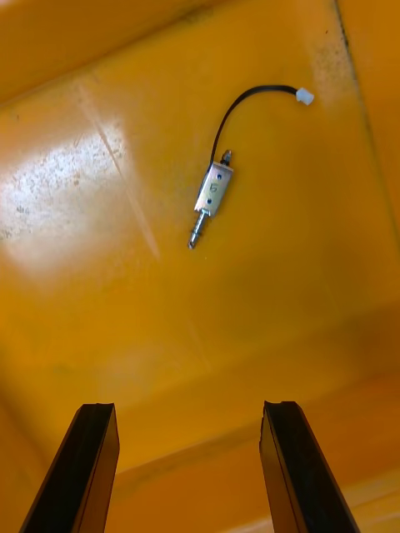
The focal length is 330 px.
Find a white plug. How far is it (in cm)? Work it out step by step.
Location: (303, 95)
Opposite edges: (296, 92), (312, 100)
Size in pixels = sqrt((312 - 296)^2 + (100 - 92)^2) = 18 px
Real size: about 1.0 cm
Depth = focal length * real size / size in pixels = 330 * 1.0 / 18 = 18.3 cm
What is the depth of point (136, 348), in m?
0.23
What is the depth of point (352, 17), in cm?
18.0
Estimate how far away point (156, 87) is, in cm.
19.1
